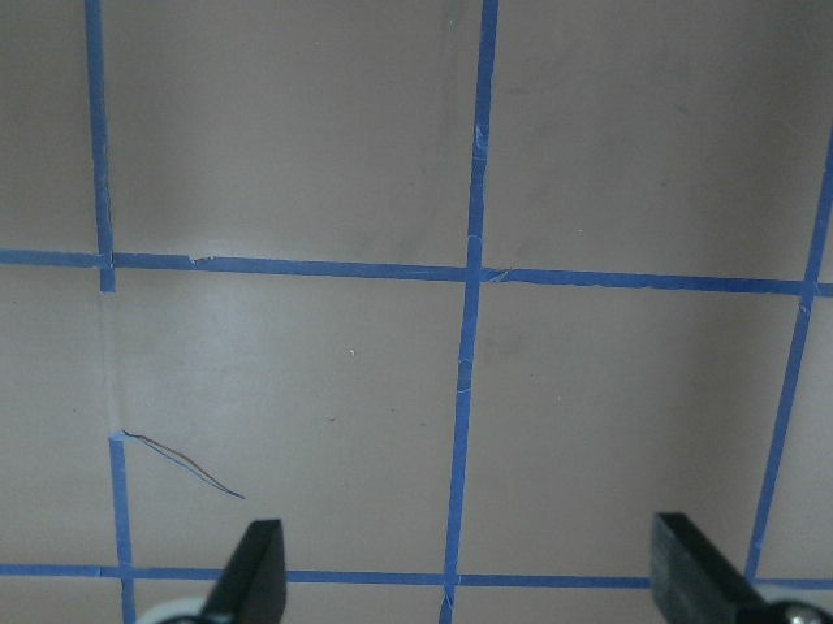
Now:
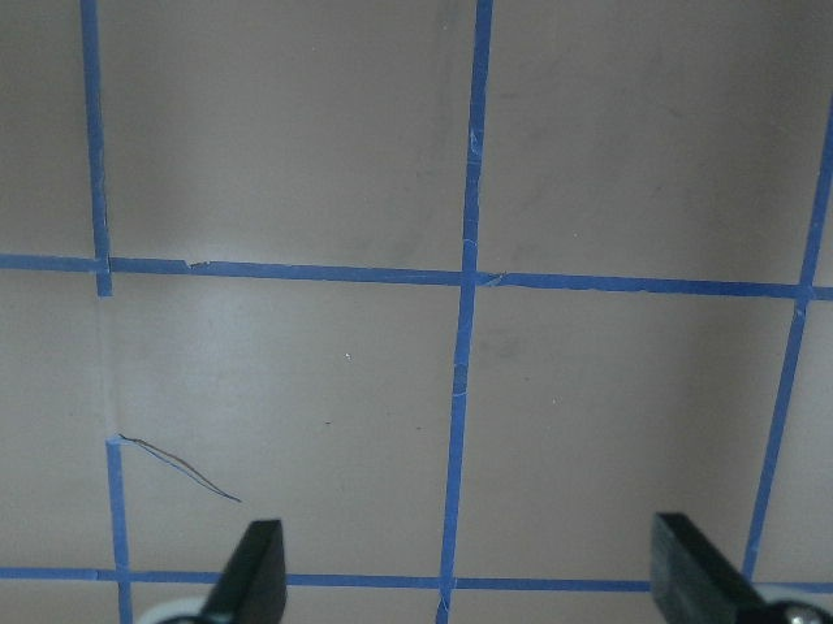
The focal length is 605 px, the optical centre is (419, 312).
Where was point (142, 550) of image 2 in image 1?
[145, 547]
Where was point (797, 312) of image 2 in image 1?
[801, 309]
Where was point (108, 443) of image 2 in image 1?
[111, 440]
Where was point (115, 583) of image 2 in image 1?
[118, 580]
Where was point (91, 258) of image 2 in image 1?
[94, 253]
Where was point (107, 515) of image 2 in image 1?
[110, 512]
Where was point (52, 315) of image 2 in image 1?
[55, 311]
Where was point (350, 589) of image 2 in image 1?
[354, 586]
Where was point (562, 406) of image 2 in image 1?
[567, 402]
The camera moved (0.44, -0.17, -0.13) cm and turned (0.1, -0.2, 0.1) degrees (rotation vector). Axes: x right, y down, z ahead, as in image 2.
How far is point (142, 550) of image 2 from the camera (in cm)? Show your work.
In image 1: (145, 547)
Lens distortion: small
With the camera's turn undone = (145, 547) rotated by (-0.1, 0.2, -0.1) degrees = (148, 548)
Disparity in x = 148 - 142 = 6 px, too small to triangulate
Depth by eye: about 45.6 cm
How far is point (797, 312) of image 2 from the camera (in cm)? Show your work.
In image 1: (801, 309)
Lens distortion: small
With the camera's turn undone = (801, 309) rotated by (-0.1, 0.2, -0.1) degrees = (804, 309)
Disparity in x = 804 - 797 = 7 px, too small to triangulate
Depth by eye: about 43.0 cm
